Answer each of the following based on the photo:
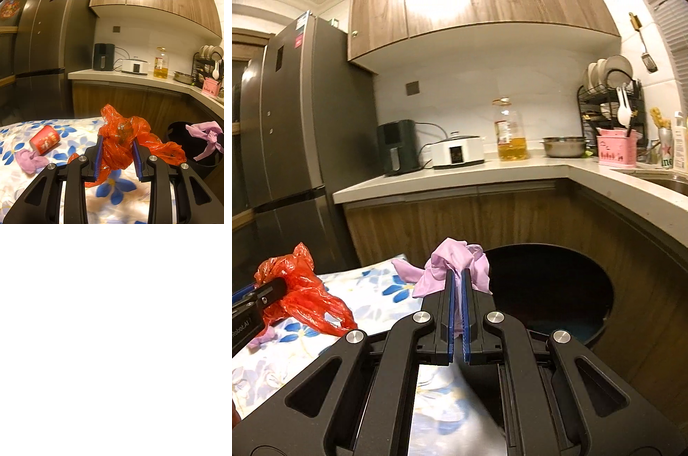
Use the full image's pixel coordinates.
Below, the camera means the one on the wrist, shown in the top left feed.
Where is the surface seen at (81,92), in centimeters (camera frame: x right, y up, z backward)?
(-24.9, 15.6, -84.9)

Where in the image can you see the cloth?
(15, 172)

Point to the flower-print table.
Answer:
(6, 165)

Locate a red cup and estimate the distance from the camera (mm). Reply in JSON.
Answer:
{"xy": [45, 139], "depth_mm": 247}

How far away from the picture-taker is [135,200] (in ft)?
0.533

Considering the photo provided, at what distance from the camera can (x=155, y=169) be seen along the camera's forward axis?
0.197 feet

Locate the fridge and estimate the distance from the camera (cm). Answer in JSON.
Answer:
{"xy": [40, 51], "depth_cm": 60.3}

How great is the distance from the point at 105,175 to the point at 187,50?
1.550 m

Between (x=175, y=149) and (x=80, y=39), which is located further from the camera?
(x=80, y=39)

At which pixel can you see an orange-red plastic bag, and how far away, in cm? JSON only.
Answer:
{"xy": [121, 138], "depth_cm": 10.6}

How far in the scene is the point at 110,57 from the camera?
99.7cm

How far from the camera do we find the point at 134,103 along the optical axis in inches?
31.92

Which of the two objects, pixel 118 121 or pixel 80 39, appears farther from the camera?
pixel 80 39

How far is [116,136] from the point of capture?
106 mm

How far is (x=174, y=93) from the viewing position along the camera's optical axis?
2.364 feet

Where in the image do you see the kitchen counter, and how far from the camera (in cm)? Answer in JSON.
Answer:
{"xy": [135, 80], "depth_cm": 72.3}

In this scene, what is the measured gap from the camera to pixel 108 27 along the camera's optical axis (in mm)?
1018

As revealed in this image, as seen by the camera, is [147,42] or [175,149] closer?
[175,149]

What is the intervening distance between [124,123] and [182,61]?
1429 mm

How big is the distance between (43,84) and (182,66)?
1543 millimetres

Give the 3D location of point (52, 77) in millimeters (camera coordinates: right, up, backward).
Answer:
(-454, 261, -683)

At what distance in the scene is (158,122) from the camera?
846 mm

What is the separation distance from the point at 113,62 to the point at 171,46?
76.8 centimetres
